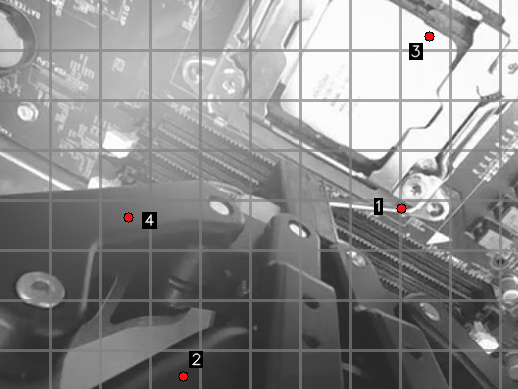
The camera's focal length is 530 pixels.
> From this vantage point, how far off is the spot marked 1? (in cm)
18.4 centimeters
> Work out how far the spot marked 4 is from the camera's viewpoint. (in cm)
9.7 centimeters
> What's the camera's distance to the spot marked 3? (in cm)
15.2 centimeters
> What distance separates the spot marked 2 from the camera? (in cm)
7.5 centimeters
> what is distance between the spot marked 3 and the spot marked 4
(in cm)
10.3 centimeters
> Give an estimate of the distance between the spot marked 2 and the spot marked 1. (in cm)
12.6 centimeters
